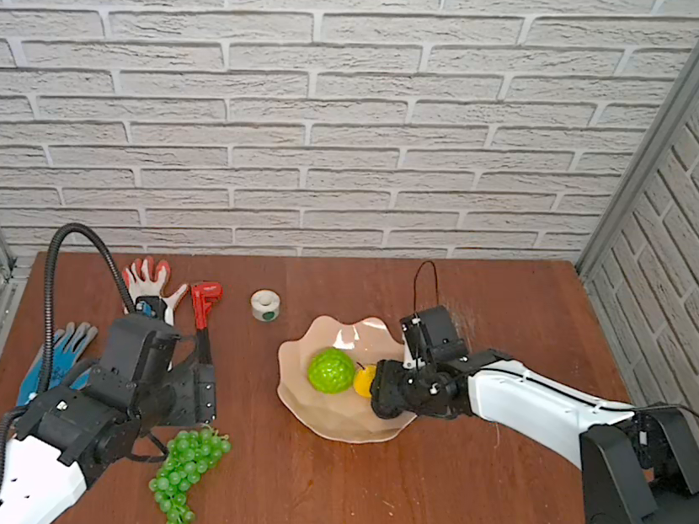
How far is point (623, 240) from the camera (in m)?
1.179
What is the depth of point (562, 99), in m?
1.015
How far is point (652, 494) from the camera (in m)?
0.500
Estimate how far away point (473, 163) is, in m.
1.116
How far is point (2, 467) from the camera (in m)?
0.476
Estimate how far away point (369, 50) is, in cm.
95.0
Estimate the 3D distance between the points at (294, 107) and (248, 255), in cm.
33.3
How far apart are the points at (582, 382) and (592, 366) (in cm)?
4.5
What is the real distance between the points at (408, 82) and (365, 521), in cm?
69.9
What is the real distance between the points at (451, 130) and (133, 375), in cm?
76.9
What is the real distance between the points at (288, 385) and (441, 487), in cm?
28.6
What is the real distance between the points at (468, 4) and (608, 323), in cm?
69.0
